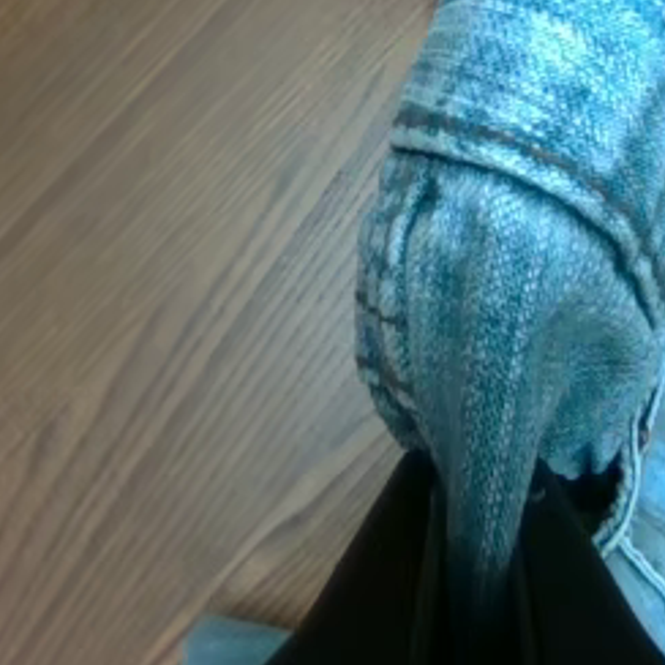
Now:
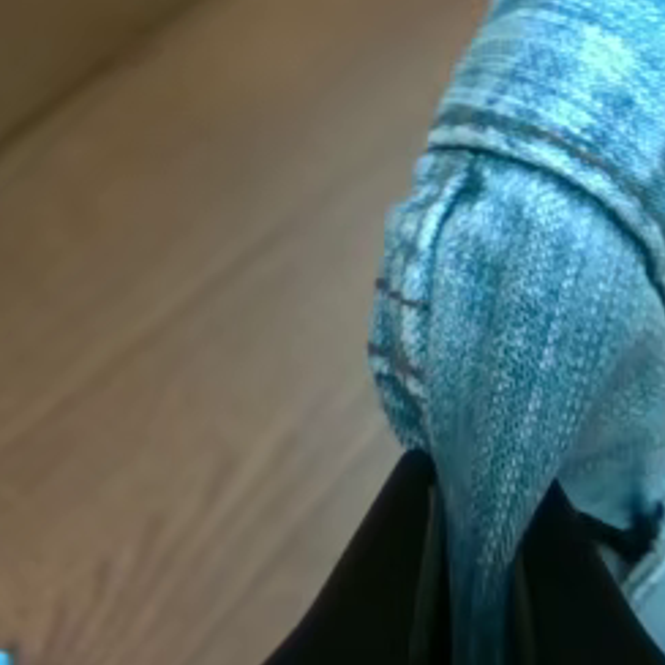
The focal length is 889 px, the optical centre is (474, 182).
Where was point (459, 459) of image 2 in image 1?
on the gripper
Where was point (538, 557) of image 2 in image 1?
on the gripper
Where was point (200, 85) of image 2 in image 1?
out of view
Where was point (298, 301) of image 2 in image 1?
[100, 244]
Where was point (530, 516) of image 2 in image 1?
on the gripper
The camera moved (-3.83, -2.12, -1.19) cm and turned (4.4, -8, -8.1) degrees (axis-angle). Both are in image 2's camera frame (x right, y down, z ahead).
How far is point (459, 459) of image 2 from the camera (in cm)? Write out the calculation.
In image 1: it moves with the camera, so can't triangulate
Depth by eye ≈ 8.2 cm
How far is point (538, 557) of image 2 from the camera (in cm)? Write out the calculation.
In image 1: it moves with the camera, so can't triangulate
Depth by eye ≈ 6.9 cm
